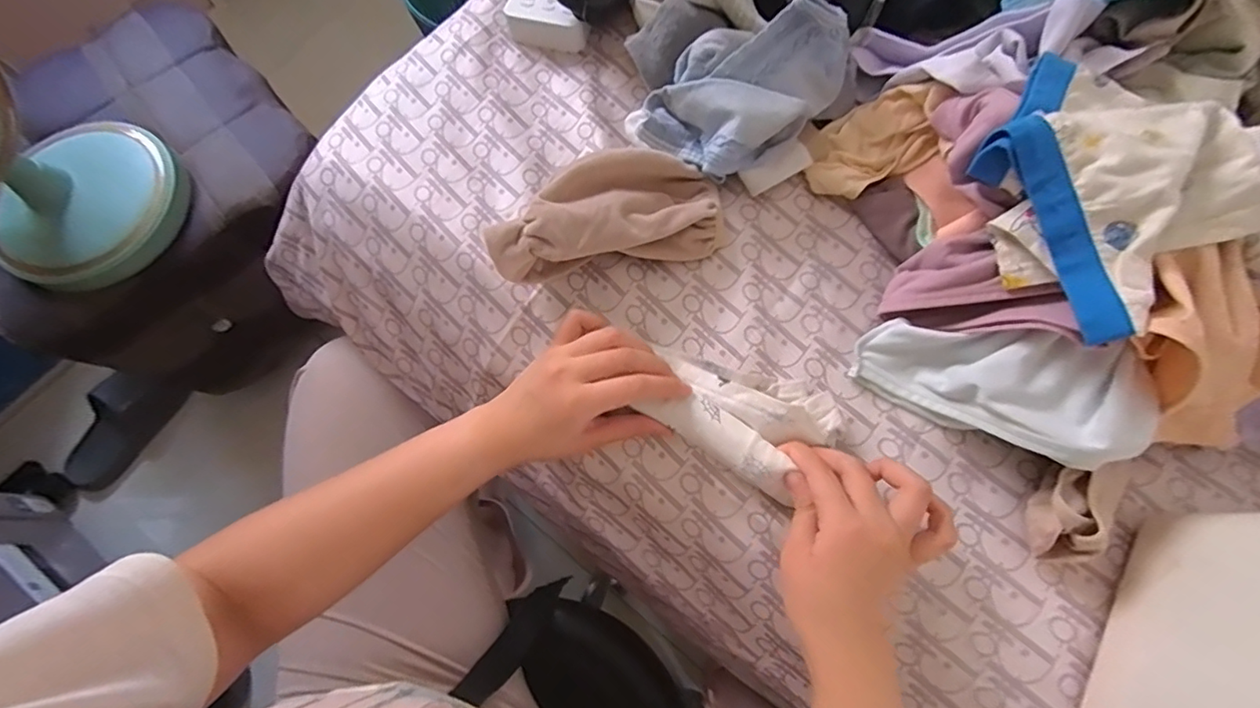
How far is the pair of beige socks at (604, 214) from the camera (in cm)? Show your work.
Opposite edges: (483, 233), (720, 201)
Actual size ≈ 18.2 cm
Apparent size = √((720 − 483)² + (233 − 201)²) = 239 px
Focal length ≈ 540 px
Depth = focal length × actual size / apparent size = 540 × 18.2 / 239 = 41.1 cm
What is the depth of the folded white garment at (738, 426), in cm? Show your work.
Opposite edges: (654, 346), (809, 444)
Actual size ≈ 13.0 cm
Apparent size = √((809 − 654)² + (444 − 346)²) = 183 px
Depth = focal length × actual size / apparent size = 540 × 13.0 / 183 = 38.4 cm
